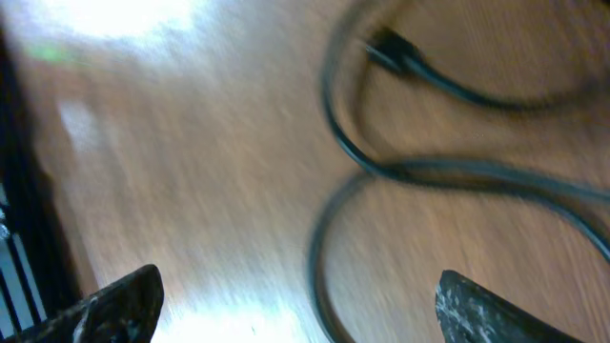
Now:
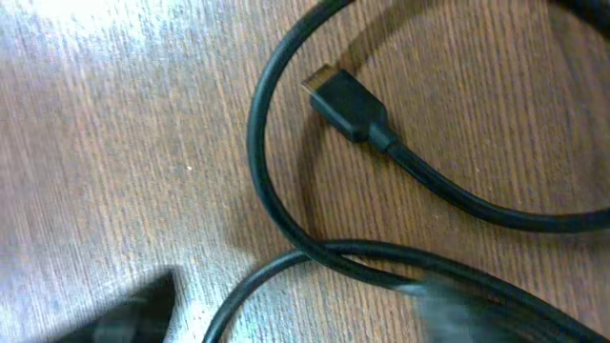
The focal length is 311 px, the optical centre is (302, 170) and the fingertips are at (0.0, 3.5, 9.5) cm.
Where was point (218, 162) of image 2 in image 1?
[303, 105]
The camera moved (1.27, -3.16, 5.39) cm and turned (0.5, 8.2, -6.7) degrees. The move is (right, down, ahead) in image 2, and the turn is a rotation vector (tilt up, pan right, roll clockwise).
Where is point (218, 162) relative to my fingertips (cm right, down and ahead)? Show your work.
Same point in image 1: (303, 105)
Lens distortion: small
With the camera's turn undone = (303, 105) rotated by (-0.5, -8.2, 6.7) degrees = (266, 105)
Parallax in y = 105 − 162 = -57 px
Pixels from centre = 105 − 170 = -65 px
Depth = (focal length × move down − pixels from centre × move ahead) ÷ parallax = (311 × (-3.16) − (-65) × 5.39) ÷ (-57) = (-982.76 − (-350.35)) ÷ (-57) = -632.41 ÷ (-57) = 11.1 cm
Right of the camera = (x − centre x) × depth ÷ focal length = (218 − 302) × 11.1 ÷ 311 = -3.0 cm
Down from the camera = (y − centre y) × depth ÷ focal length = (162 − 170) × 11.1 ÷ 311 = -0.3 cm
Offset = (right, down, depth) − fingertips = (-3.0, -0.3, 11.1) − (0.0, 3.5, 9.5) = (-3.0, -3.8, 1.6) cm
Between the fingers? no
